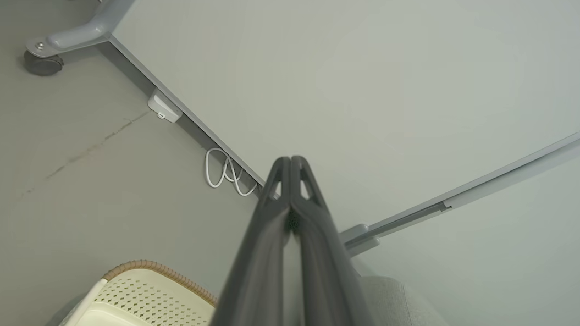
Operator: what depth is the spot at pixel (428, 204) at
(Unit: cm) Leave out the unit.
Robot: 84.7
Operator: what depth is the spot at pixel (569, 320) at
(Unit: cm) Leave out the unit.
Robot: 107.1
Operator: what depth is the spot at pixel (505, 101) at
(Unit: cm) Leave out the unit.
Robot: 63.1
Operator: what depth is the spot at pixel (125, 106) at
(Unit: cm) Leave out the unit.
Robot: 68.9
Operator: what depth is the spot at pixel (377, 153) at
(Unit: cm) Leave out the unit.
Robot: 76.4
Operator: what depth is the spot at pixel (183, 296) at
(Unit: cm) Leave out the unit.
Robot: 44.9
